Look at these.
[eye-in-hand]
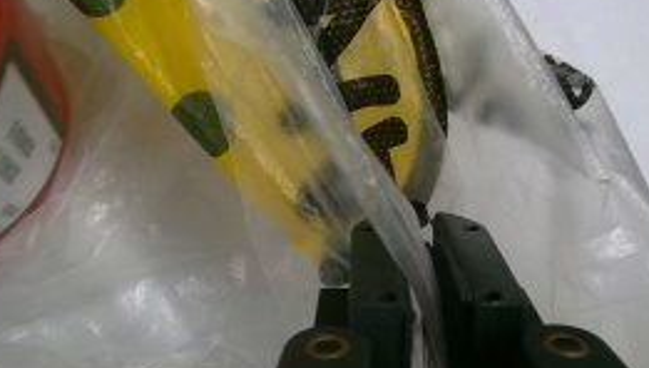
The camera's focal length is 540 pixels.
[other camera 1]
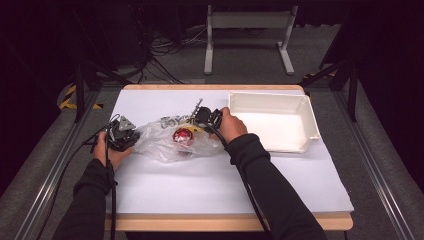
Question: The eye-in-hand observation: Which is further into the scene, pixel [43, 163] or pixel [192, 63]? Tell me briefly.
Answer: Looks like pixel [43, 163].

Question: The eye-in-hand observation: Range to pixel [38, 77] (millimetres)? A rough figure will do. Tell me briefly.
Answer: Somewhere near 95 mm.

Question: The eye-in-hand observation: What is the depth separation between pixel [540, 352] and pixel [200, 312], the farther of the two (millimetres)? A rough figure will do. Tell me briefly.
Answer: Pixel [200, 312] is 66 mm farther back.

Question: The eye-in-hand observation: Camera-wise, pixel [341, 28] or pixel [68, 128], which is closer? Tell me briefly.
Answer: Looks like pixel [341, 28].

